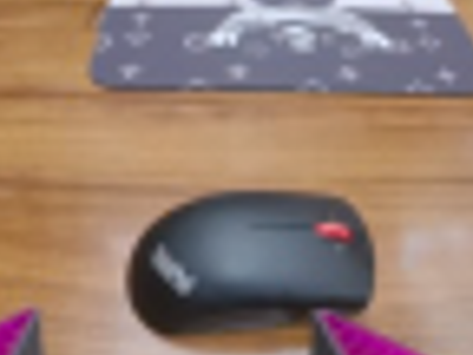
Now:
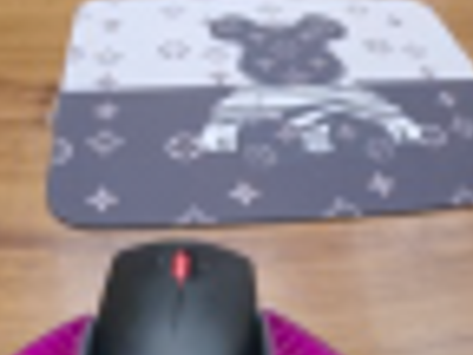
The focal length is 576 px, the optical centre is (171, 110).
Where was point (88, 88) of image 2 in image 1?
[129, 4]
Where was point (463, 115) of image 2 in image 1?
[430, 35]
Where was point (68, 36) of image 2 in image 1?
out of view
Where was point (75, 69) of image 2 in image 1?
out of view
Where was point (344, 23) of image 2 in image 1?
out of view
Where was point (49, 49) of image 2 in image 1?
out of view
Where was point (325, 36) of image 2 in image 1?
out of view
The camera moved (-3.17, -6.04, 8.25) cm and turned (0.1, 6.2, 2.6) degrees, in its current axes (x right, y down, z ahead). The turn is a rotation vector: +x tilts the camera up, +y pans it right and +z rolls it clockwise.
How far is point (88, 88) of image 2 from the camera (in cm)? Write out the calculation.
Match in image 1: (129, 4)
Lens distortion: small
Corrected for the turn = (129, 4) rotated by (-0.1, -6.2, -2.6) degrees = (61, 7)
Disparity in y = 7 - 88 = -81 px
Pixels from centre = 7 - 110 = -103 px
Depth = (focal length * move down - pixels from centre * move ahead) / disparity = (576 * (-6.04) - (-103) * 8.25) / (-81) = (-3479.04 - (-849.75)) / (-81) = -2629.29 / (-81) = 32.5 cm
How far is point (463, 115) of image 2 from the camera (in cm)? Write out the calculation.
Match in image 1: (430, 35)
Lens distortion: too large to triangulate
Depth ~ 29.8 cm
